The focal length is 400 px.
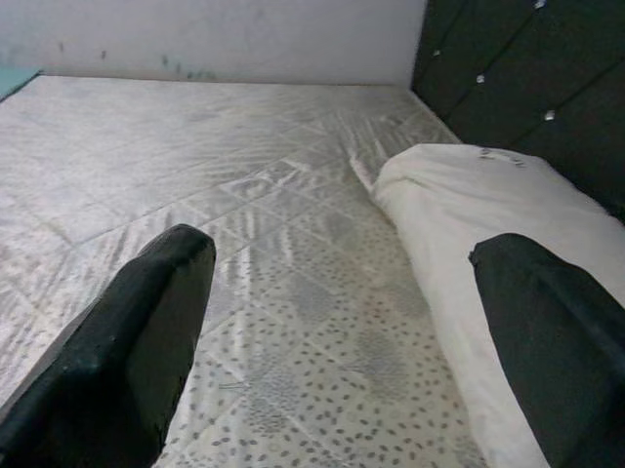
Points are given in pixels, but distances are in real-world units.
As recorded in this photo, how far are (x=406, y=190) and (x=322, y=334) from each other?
11.56 inches

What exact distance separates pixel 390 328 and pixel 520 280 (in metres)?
0.527

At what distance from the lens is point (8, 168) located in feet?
2.789

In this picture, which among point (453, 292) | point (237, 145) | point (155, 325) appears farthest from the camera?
point (237, 145)

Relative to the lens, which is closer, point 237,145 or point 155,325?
point 155,325

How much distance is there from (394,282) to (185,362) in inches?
23.91

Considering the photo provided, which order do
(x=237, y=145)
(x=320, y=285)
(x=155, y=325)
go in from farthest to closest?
(x=237, y=145)
(x=320, y=285)
(x=155, y=325)

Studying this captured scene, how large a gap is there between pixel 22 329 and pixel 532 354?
0.638m

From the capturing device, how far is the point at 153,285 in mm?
69

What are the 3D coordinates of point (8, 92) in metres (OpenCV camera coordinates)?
(-0.894, -0.405, 1.153)

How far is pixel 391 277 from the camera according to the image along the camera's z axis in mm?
675

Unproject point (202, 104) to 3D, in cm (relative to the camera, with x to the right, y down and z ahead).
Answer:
(-34.1, -38.4, 120.4)

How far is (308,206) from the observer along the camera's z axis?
2.682ft

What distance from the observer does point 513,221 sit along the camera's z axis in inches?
21.03

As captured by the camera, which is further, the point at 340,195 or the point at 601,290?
the point at 340,195

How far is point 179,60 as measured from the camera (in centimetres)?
133.7

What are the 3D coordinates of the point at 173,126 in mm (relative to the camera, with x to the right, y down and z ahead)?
(-382, -283, 1070)

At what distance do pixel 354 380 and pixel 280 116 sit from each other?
86.6 cm

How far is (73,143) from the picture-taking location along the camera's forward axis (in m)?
0.954

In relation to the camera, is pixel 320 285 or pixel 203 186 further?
pixel 203 186

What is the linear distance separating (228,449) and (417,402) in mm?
235

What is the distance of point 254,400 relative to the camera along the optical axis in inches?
18.83

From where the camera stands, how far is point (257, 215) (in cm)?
77.7
